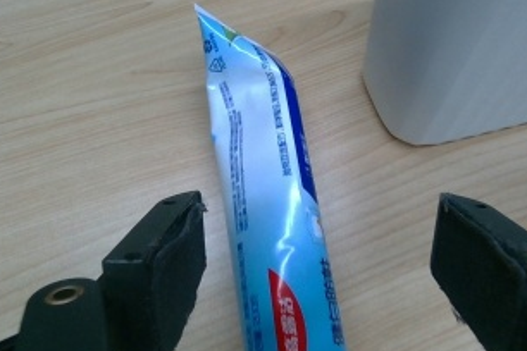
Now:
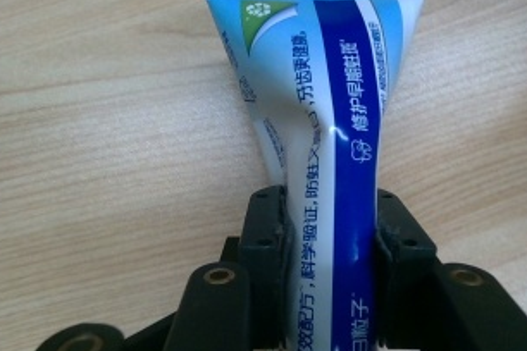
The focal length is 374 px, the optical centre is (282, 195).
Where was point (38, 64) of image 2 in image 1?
[75, 94]
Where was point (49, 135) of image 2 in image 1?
[79, 127]
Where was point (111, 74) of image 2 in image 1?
[115, 95]
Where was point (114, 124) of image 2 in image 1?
[116, 118]
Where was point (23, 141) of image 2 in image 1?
[64, 132]
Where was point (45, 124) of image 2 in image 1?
[77, 122]
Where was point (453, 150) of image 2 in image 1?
[311, 109]
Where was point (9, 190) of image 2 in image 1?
[54, 156]
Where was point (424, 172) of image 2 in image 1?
hidden
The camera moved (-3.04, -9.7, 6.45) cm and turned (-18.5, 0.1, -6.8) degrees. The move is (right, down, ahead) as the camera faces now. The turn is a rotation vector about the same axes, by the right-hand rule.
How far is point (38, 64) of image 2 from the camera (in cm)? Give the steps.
Match in image 1: (75, 94)
Lens distortion: small
Without the rotation = (75, 94) rotated by (18.5, -0.1, 6.8) degrees = (62, -84)
Parallax in y = -84 - 64 = -148 px
Pixels from centre = -84 - 195 = -279 px
Depth = (focal length · move down - pixels from centre · move ahead) / parallax = (374 · (-9.7) - (-279) · 6.45) / (-148) = (-3627.8 - (-1799.55)) / (-148) = -1828.25 / (-148) = 12.4 cm
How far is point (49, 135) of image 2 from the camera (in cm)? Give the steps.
Match in image 1: (79, 127)
Lens distortion: small
Without the rotation = (79, 127) rotated by (18.5, -0.1, 6.8) degrees = (69, -39)
Parallax in y = -39 - 135 = -174 px
Pixels from centre = -39 - 195 = -234 px
Depth = (focal length · move down - pixels from centre · move ahead) / parallax = (374 · (-9.7) - (-234) · 6.45) / (-174) = (-3627.8 - (-1509.3)) / (-174) = -2118.5 / (-174) = 12.2 cm
